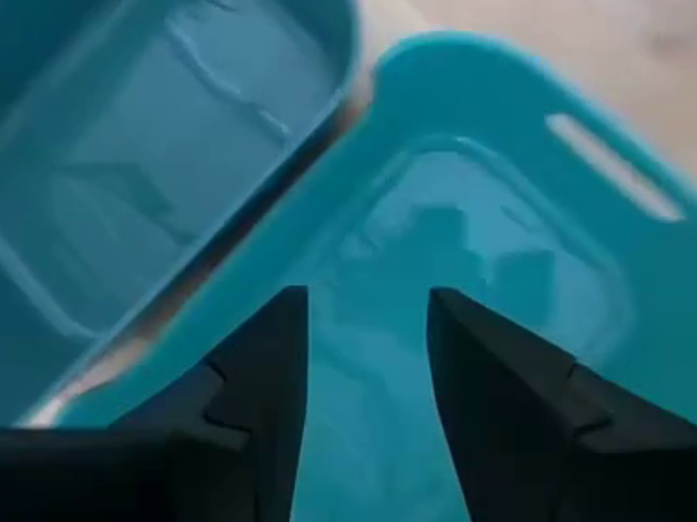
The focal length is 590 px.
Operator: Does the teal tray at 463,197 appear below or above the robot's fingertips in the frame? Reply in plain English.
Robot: The teal tray at 463,197 appears above the robot's fingertips in the frame.
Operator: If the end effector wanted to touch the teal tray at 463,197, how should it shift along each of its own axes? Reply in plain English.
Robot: In the end effector's own frame, reaching the teal tray at 463,197 takes a move of 50 mm to the right, 26 mm down and 129 mm forward.
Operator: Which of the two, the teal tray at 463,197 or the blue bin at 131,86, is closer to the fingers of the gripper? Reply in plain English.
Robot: Measured against the teal tray at 463,197 and the blue bin at 131,86, the gripper tips sit closer to the teal tray.
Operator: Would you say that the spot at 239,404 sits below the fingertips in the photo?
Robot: Yes.
